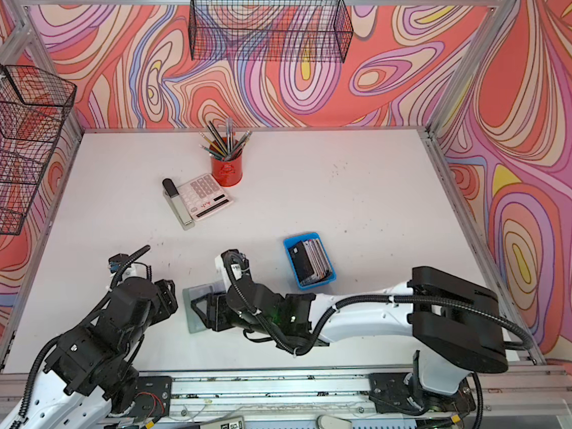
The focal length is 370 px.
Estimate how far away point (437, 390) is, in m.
0.619
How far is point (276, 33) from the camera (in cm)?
104.0
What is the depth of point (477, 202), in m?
1.055
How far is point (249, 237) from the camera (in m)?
0.997
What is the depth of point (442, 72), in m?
1.134
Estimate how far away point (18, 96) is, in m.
0.894
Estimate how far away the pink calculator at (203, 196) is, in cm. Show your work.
Opposite edges: (185, 205), (221, 187)
Physical span ≈ 11.7 cm
Span in the image = √((221 - 185)² + (205 - 187)²) = 40 px
Depth = focal length × physical span / span in the image = 370 × 11.7 / 40 = 108.2 cm
